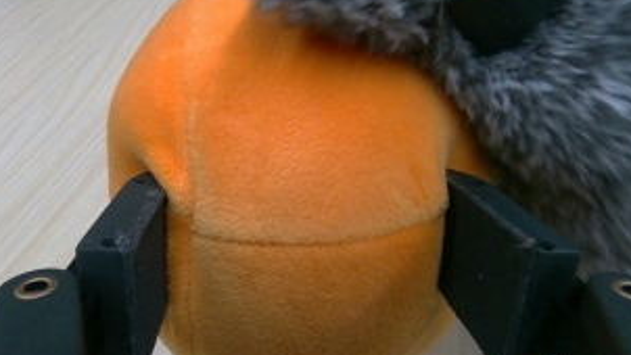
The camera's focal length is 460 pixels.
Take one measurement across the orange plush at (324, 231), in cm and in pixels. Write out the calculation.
True size ≈ 7.5 cm
Endpoints: (110, 111), (442, 298)
Size in pixels = √((442 − 110)² + (298 − 111)²) = 381 px
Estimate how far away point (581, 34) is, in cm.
8.3
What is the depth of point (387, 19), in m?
0.082
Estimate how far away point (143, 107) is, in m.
0.085
